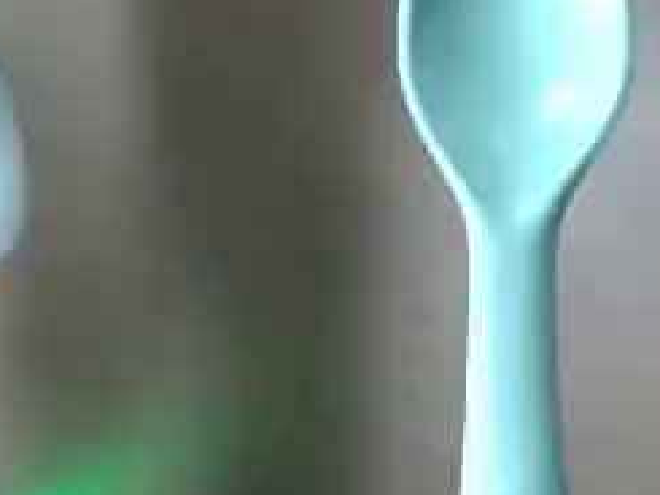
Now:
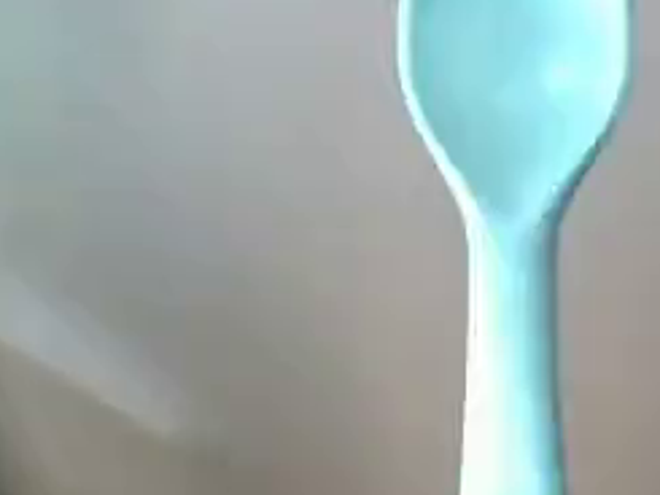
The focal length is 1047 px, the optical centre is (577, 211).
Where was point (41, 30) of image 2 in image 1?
[611, 378]
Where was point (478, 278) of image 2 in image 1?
moved
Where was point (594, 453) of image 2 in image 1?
out of view
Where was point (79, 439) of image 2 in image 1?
out of view
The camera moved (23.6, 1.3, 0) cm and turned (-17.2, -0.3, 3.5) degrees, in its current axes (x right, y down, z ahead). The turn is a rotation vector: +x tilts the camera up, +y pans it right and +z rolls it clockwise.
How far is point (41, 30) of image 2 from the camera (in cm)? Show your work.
Match in image 1: (611, 378)
Lens distortion: small
With the camera's turn undone = (611, 378) rotated by (17.2, 0.3, -3.5) degrees = (617, 59)
Shift in x = 617 − 41 = 576 px
Pixels from centre = 617 − 577 = 40 px
Depth = (focal length × move right − pixels from centre × move ahead) / shift = (1047 × 23.6 − 40 × 0) / 576 = (24709.2 − 0) / 576 = 24709.2 / 576 = 42.9 cm
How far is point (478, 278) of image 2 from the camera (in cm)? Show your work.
Match in image 1: it moved, so can't triangulate
Depth by eye ≈ 14.6 cm
